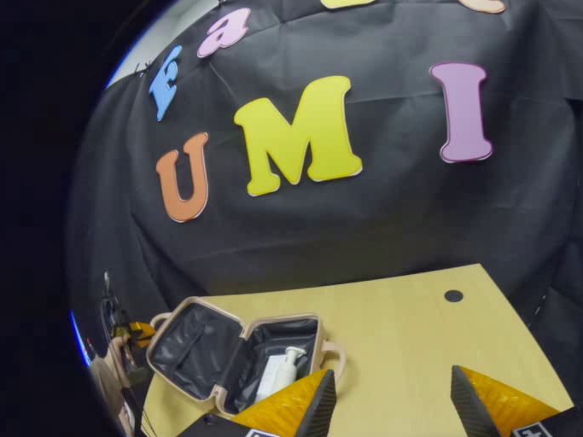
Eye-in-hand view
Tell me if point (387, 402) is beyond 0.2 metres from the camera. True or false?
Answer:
True.
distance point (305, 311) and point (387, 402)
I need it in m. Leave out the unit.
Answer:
0.406
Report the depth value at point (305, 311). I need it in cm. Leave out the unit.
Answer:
75.4
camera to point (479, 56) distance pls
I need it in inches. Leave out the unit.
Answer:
18.7
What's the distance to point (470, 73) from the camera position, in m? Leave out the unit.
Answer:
0.494
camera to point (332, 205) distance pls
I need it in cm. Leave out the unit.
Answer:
74.1
